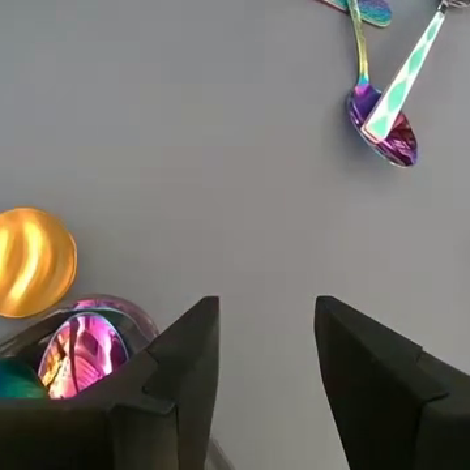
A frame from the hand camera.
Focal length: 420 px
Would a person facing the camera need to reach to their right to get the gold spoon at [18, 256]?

yes

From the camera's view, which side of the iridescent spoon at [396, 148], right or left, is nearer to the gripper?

left

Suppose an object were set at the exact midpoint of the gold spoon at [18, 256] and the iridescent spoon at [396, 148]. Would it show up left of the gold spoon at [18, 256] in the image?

no

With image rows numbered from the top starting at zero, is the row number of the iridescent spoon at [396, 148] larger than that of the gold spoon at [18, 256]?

no

